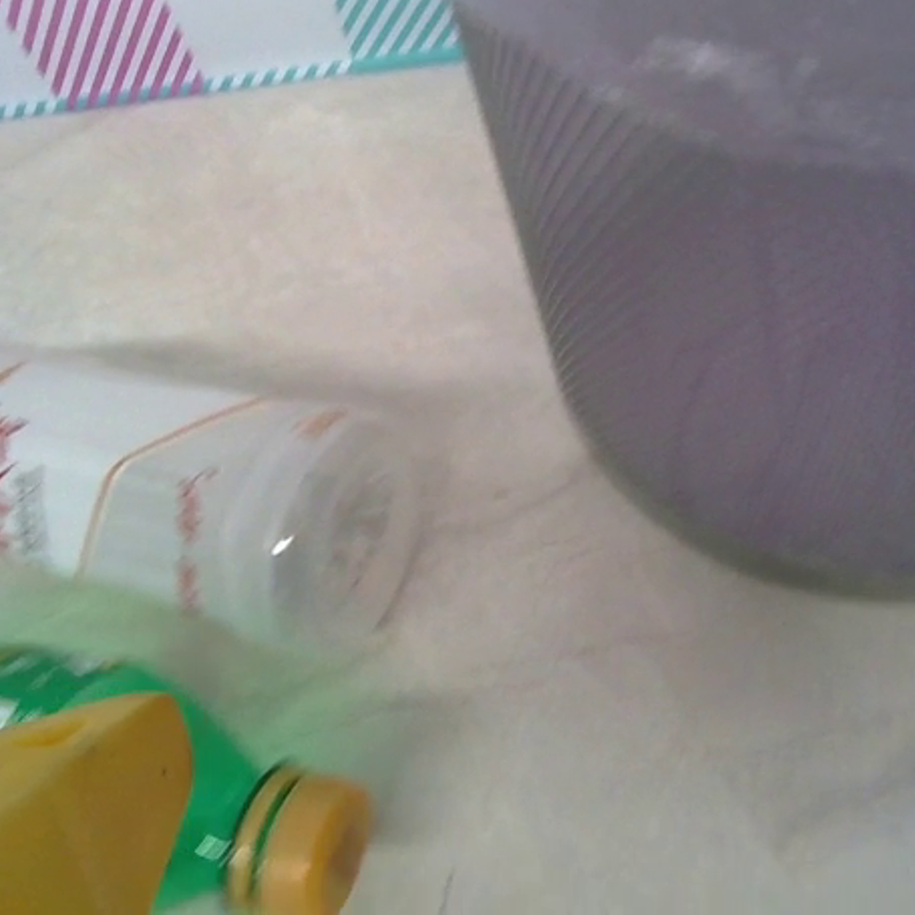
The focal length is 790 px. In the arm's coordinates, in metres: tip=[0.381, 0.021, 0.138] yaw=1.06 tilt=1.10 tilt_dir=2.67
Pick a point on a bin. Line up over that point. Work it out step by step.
Bin: at (855, 292)
Spot straight below the gripper: (618, 879)
Error right in the image ≈ 0.043 m
Error up in the image ≈ 0.060 m
Image right, in the arm's axes = (cos(yaw), sin(yaw)) = (cos(1.06), sin(1.06)) = (0.489, 0.872)
Image up, in the arm's axes = (-sin(yaw), cos(yaw)) = (-0.872, 0.489)
Move = error right × image right + error up × image up = 0.043 × (0.489, 0.872) + 0.060 × (-0.872, 0.489) = (-0.031, 0.067) m
Goal = tip + move = (0.381, 0.021) + (-0.031, 0.067) = (0.350, 0.088) m
Length of the move = √((-0.031)² + 0.067²) = 0.074 m
Lined up before moving (within 0.02 m)? 0.074 ≥ 0.02, so no
